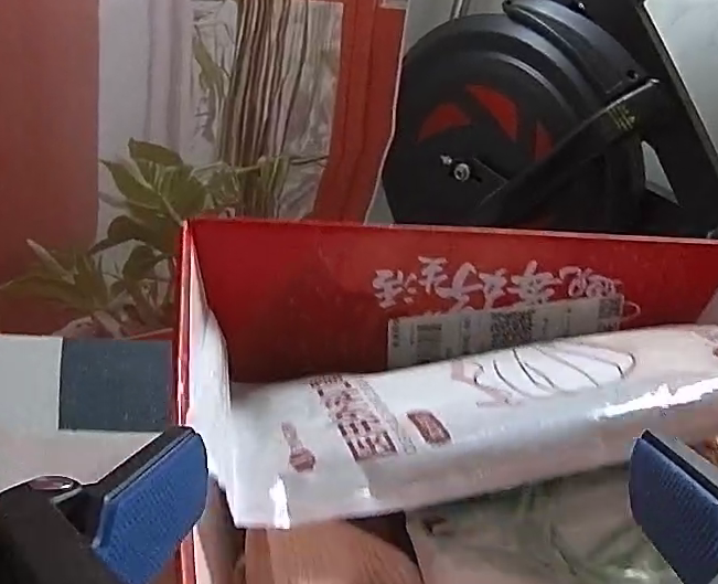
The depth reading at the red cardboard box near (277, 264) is 39.1 centimeters.
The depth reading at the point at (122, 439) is 42.9 centimeters.
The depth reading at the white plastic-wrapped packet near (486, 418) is 29.8 centimeters.
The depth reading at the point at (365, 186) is 102.2 centimeters.
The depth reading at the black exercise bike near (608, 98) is 103.3 centimeters.
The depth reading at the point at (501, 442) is 28.8 centimeters.
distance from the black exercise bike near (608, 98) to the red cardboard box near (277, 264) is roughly 77.7 centimeters
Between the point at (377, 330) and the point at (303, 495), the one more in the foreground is the point at (303, 495).
